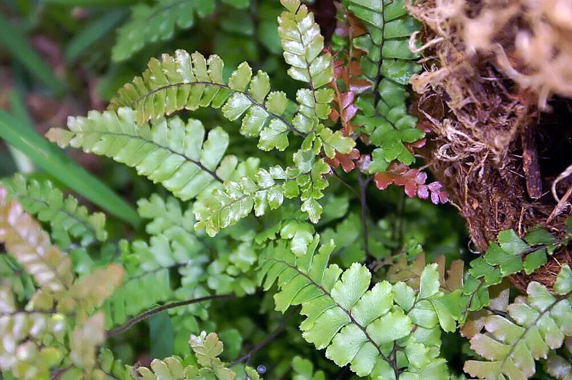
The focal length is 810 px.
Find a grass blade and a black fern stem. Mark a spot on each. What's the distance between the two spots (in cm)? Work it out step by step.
Grass blade: pixel (94, 32), depth ≈ 50.1 cm
Black fern stem: pixel (162, 309), depth ≈ 35.0 cm
Gap across the image ≈ 16.3 cm
Depth gap = 50.1 - 35.0 = 15.1 cm
Distance = √(gap across the image² + depth gap²) = √(16.3² + 15.1²) = 22.2 cm
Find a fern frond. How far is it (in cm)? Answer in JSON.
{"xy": [154, 149], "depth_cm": 35.6}
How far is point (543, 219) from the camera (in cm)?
32.3
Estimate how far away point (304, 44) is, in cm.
31.9
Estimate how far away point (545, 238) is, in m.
0.32
